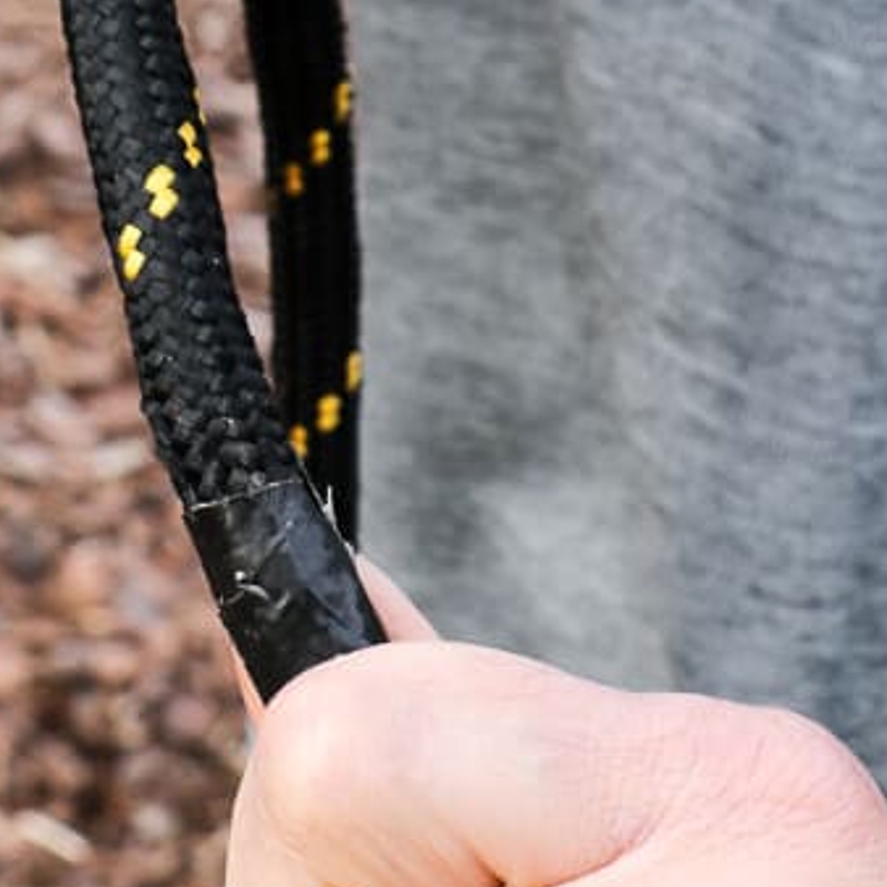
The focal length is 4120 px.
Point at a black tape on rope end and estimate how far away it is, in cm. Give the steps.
Pixel: (282, 581)
Edge pixels: (237, 494), (321, 662)
Span in pixels = sqrt((321 - 237)**2 + (662 - 494)**2) = 188 px
Real span ~ 2.5 cm
Depth = focal length * real span / span in pixels = 4120 * 2.5 / 188 = 54.8 cm
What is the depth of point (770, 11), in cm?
68.5
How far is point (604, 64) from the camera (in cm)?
72.0
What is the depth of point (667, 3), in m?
0.70
